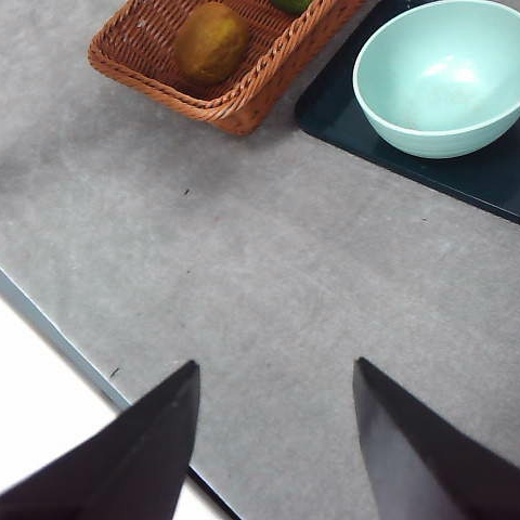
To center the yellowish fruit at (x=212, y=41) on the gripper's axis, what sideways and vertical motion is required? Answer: 5.2 cm left; 9.3 cm up
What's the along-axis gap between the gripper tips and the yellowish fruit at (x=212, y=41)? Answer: 35.3 cm
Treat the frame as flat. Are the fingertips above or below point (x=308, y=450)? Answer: above
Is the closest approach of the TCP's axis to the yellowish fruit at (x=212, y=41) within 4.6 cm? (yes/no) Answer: no
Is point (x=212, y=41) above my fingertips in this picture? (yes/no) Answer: yes
